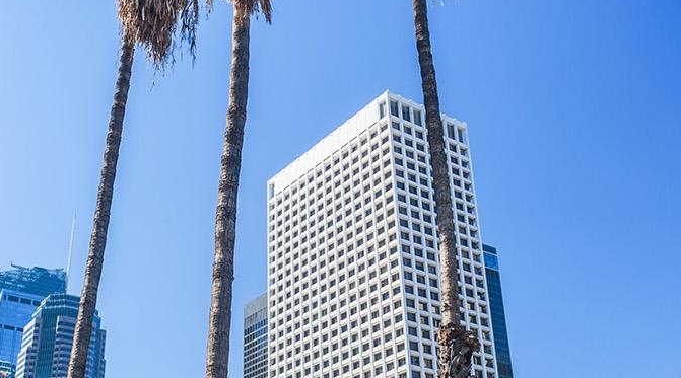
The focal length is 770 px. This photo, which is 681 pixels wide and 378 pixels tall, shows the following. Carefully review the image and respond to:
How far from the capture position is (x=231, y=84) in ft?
65.1

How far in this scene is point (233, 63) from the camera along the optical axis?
20180 millimetres

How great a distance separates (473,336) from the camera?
18.3m

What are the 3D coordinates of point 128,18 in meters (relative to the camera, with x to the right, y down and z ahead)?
(-6.38, -5.12, 22.44)

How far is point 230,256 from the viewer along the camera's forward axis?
17.6 meters

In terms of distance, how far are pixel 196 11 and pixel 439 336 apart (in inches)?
479

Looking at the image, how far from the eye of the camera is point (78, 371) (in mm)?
19117

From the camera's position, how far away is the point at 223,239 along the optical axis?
17.7m

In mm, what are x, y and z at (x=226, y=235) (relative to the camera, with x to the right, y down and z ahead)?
(-2682, 1093, 17775)

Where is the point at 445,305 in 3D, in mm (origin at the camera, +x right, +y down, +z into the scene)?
(2402, 2734, 18352)

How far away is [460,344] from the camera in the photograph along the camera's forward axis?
697 inches

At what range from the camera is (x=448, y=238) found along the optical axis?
19.4 metres

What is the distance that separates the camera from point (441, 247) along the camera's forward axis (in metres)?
19.3
